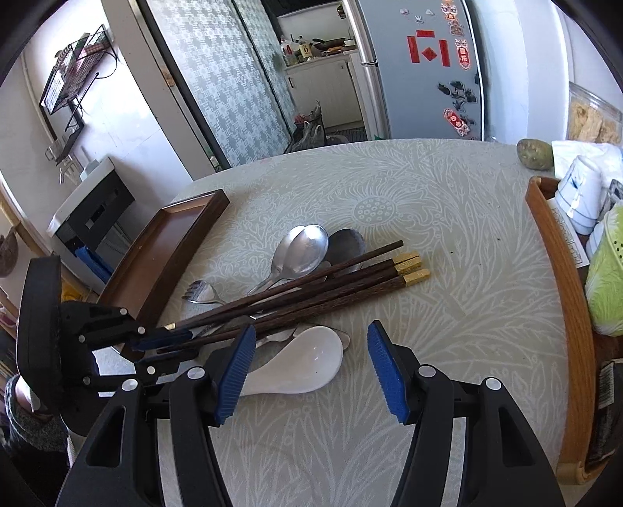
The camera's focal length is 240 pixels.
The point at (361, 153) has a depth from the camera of 33.7 centimetres.
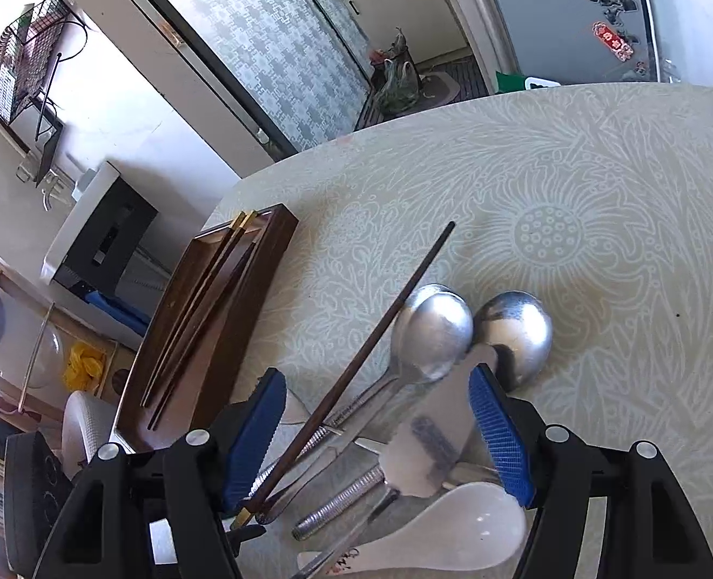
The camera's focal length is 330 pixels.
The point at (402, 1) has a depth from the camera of 132.8 centimetres.
